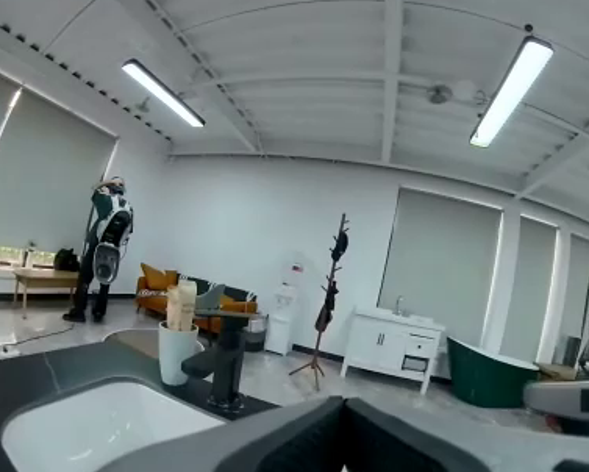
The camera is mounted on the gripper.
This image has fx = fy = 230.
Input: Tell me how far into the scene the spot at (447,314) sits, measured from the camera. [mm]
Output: 2644 mm
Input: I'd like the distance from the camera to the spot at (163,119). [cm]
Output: 353.3 cm
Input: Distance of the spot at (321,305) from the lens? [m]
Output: 3.054 m
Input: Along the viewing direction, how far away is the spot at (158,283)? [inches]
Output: 127.3 in
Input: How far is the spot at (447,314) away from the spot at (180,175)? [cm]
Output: 490.4 cm
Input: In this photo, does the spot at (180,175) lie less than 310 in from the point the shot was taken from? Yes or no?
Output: yes
